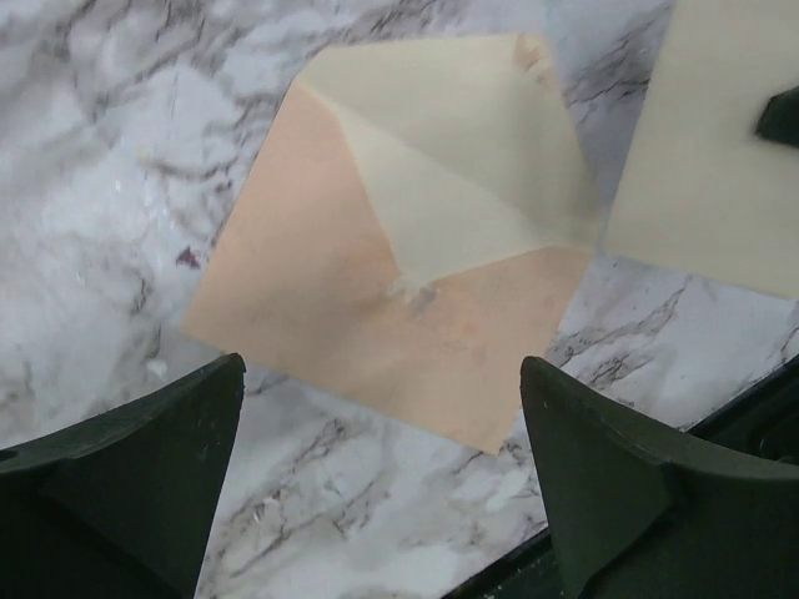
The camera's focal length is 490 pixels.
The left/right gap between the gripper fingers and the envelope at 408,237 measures 0.01 m to the right.
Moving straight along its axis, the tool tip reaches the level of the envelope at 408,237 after 0.08 m.
